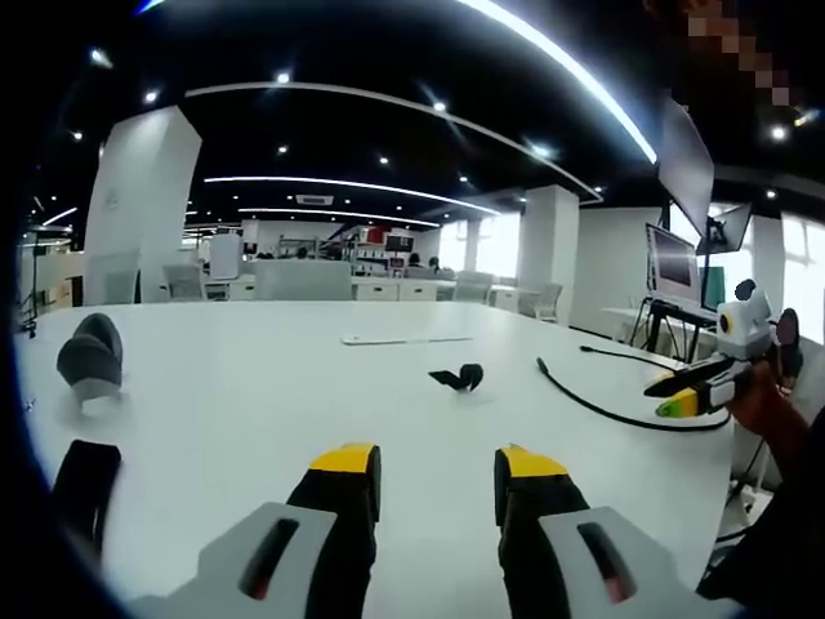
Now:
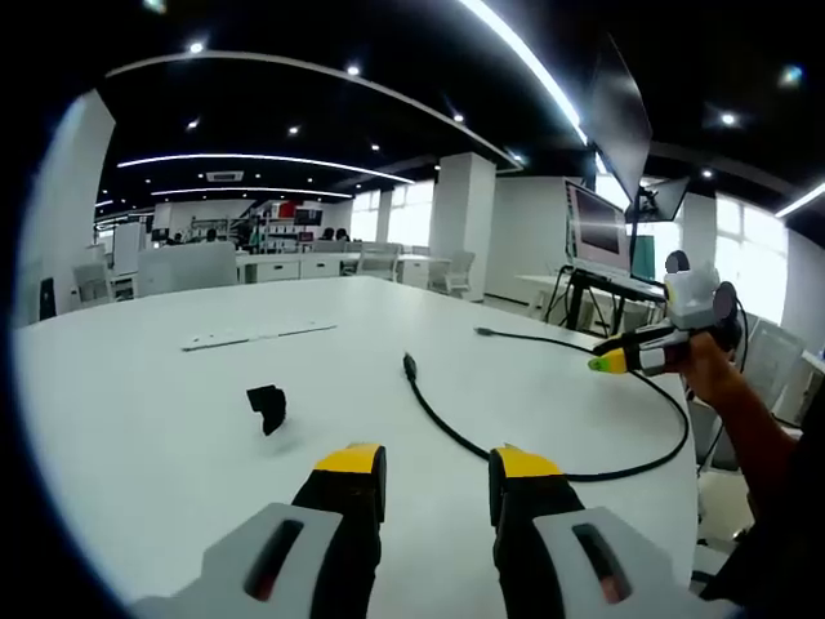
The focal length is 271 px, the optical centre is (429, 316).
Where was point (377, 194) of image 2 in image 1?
[464, 224]
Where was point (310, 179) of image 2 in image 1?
[399, 207]
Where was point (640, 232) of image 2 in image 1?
[711, 264]
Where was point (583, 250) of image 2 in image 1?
[662, 284]
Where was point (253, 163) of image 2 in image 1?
[342, 189]
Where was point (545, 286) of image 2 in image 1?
[628, 318]
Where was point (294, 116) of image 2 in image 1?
[383, 148]
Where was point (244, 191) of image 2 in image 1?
[333, 215]
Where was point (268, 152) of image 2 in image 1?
[358, 180]
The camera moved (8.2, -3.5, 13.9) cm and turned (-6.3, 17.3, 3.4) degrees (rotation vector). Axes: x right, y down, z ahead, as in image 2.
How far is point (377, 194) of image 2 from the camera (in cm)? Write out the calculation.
Same point in image 1: (464, 224)
Lens distortion: too large to triangulate
Depth ~ 589.0 cm
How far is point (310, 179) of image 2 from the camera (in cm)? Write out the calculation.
Same point in image 1: (399, 207)
Lens distortion: too large to triangulate
Depth ~ 561.8 cm
